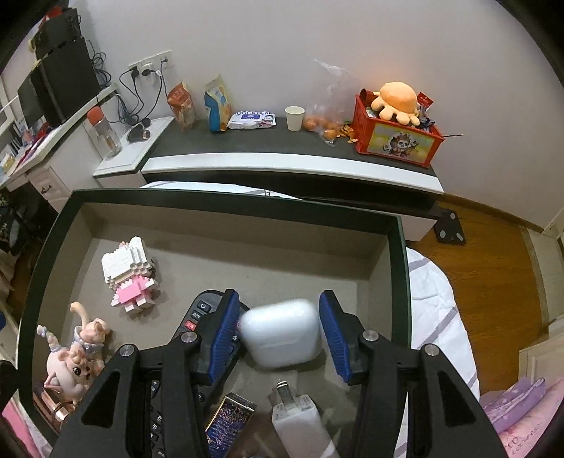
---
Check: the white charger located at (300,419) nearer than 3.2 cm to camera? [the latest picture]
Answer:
no
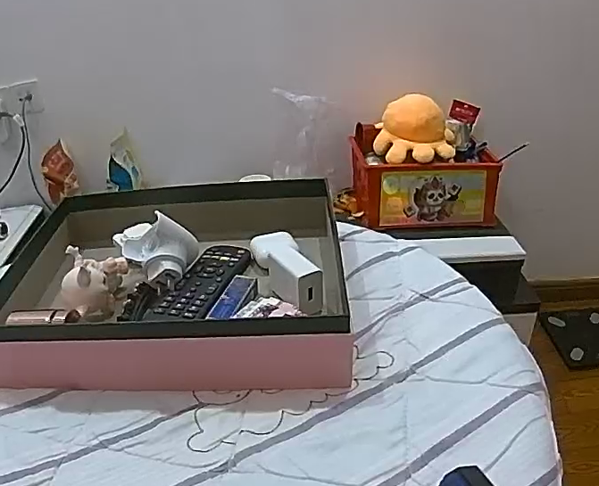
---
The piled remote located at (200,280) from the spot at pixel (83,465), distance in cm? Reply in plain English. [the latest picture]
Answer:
Straight-line distance, the piled remote located at (200,280) to the spot at pixel (83,465): 19.9 cm.
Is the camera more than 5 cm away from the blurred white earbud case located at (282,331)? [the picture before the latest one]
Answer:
yes
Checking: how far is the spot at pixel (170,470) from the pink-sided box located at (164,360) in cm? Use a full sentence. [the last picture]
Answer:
Taking depth into account, the spot at pixel (170,470) and the pink-sided box located at (164,360) are 8.0 cm apart.
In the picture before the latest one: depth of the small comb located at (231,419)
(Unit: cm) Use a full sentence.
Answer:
The small comb located at (231,419) sits 9.2 cm from the camera.
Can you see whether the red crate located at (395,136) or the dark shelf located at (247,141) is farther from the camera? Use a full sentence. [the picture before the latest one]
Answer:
When the red crate located at (395,136) and the dark shelf located at (247,141) are compared by camera distance, the farther is the dark shelf.
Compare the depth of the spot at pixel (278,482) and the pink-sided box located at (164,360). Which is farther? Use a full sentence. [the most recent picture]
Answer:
Of the pair the spot at pixel (278,482) and the pink-sided box located at (164,360), the one farther out is the pink-sided box located at (164,360).
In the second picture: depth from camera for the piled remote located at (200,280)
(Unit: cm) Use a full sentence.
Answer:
The piled remote located at (200,280) lies at roughly 46.9 cm from the camera.
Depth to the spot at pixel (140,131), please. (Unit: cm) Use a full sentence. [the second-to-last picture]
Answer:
The distance from the camera to the spot at pixel (140,131) comes out to 73.2 cm.
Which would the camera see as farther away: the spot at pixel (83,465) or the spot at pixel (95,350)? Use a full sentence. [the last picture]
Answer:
As for the spot at pixel (83,465) and the spot at pixel (95,350), the farther away is the spot at pixel (95,350).
